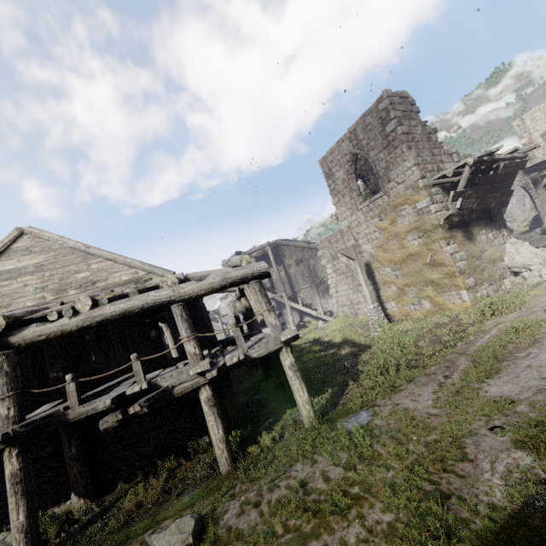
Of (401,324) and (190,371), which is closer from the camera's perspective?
(190,371)

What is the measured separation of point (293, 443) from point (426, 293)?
10.9 meters

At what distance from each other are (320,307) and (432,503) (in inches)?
901

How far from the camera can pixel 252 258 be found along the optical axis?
99.2 feet

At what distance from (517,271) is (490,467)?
14.0 meters

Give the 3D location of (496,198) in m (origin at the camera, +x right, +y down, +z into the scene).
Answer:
(11.49, -3.84, 14.05)

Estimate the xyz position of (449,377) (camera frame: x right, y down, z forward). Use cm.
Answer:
(468, 278, 725)

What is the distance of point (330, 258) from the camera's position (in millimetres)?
22109

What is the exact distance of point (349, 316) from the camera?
21.8 metres

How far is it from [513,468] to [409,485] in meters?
1.48

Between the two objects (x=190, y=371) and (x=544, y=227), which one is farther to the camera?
(x=544, y=227)

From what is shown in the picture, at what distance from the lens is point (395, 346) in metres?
11.2

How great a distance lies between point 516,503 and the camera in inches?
141

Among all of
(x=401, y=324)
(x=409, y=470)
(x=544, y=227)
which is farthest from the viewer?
(x=544, y=227)

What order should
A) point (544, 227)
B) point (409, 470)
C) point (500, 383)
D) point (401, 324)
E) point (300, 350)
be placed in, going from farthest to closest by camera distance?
point (544, 227), point (300, 350), point (401, 324), point (500, 383), point (409, 470)

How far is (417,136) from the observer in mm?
13750

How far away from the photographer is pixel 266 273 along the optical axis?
8578 millimetres

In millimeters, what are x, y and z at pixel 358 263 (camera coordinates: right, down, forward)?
(4875, -558, 15523)

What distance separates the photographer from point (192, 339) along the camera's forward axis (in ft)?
24.8

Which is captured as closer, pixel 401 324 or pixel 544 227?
pixel 401 324

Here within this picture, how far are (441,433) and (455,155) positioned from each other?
1472 cm

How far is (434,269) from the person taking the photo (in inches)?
528

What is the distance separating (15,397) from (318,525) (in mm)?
7156
